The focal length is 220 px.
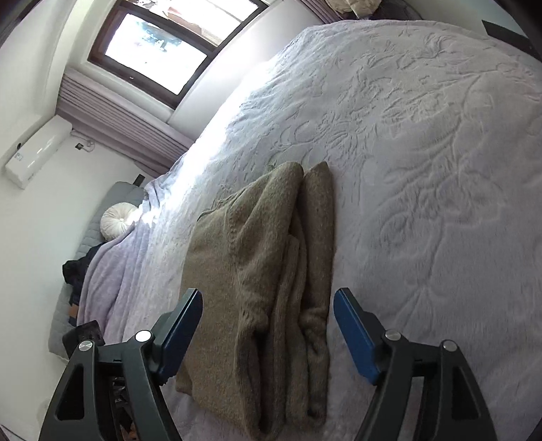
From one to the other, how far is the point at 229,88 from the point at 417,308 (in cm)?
195.7

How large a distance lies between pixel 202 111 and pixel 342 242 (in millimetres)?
2019

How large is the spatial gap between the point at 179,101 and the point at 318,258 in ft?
7.371

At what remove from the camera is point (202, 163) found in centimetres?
84.7

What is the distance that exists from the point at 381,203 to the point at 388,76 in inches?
6.21

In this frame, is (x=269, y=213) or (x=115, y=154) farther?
(x=115, y=154)

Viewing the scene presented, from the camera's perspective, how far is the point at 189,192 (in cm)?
78.1

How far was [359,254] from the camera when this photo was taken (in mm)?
136

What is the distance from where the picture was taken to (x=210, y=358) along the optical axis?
0.496 feet

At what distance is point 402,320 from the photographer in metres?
0.090

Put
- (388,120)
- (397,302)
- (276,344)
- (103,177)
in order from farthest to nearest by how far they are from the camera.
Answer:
(103,177) → (388,120) → (276,344) → (397,302)

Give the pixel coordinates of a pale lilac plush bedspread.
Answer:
(433, 177)

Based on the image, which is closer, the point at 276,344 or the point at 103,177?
the point at 276,344

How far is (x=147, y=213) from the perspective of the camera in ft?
4.363

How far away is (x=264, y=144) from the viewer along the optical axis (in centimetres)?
37.3

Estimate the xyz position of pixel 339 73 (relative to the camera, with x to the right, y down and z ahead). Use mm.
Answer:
(105, -229, 271)

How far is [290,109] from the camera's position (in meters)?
0.364

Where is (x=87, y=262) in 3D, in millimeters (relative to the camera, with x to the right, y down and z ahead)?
(-1188, 246, 1032)
